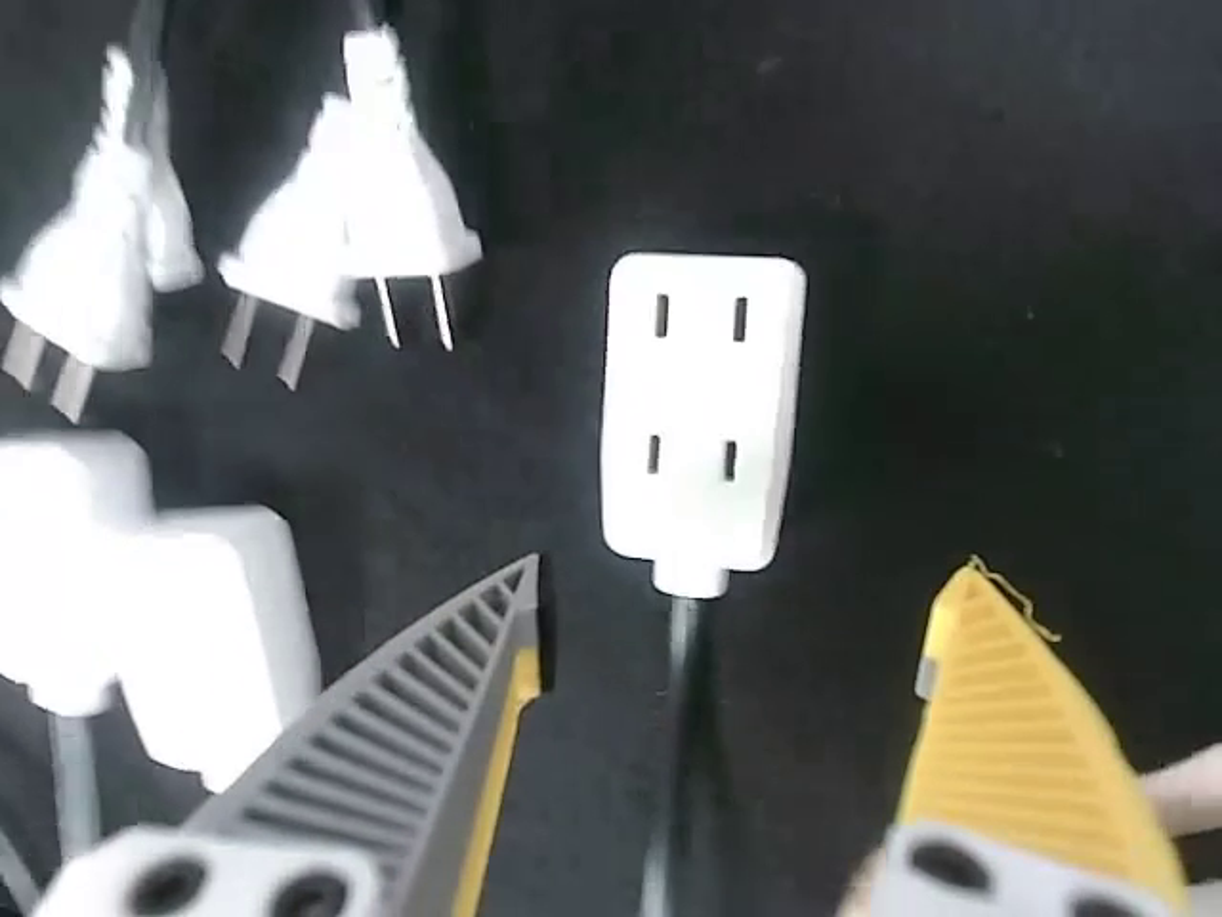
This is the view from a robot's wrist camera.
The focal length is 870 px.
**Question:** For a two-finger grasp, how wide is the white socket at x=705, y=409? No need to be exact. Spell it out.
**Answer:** three centimetres

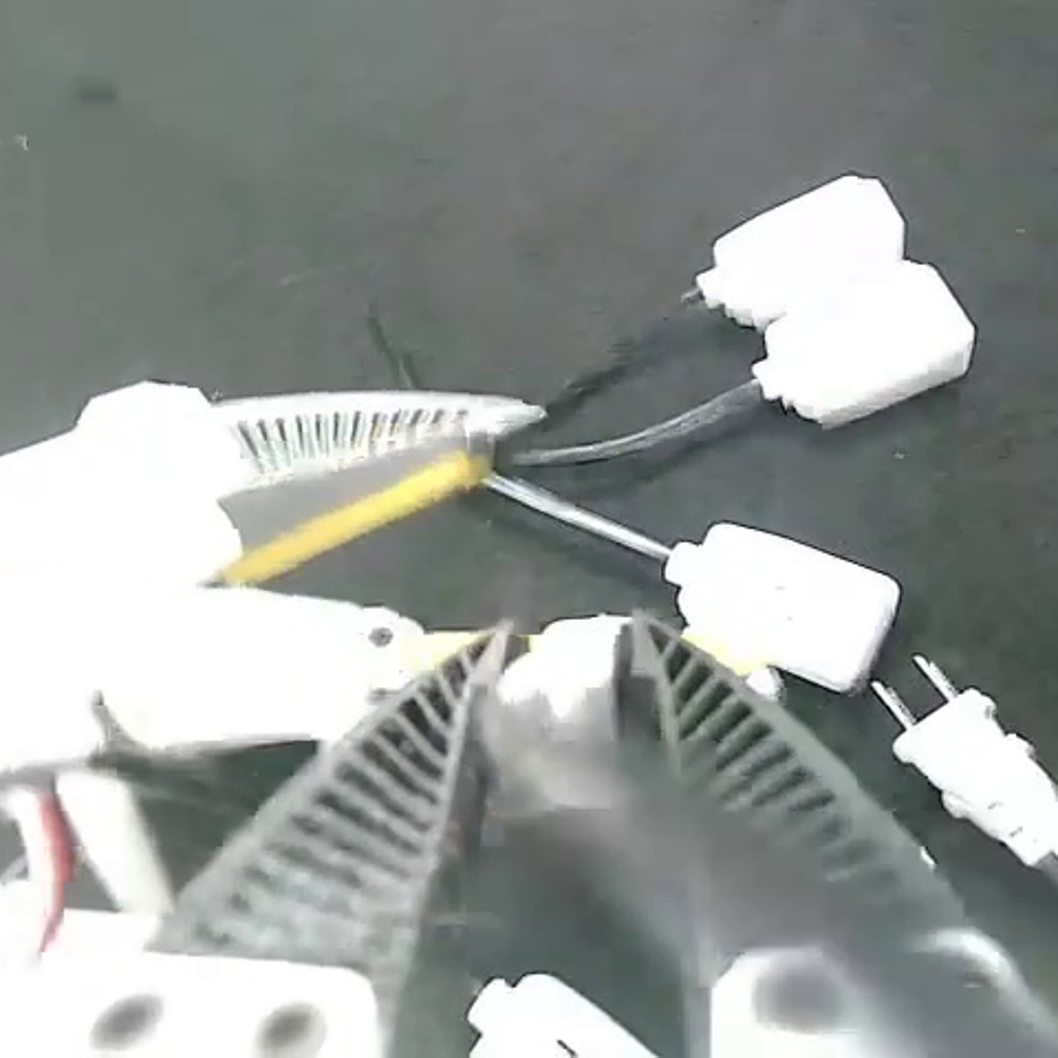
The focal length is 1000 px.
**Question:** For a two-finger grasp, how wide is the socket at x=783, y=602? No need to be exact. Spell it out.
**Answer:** three centimetres

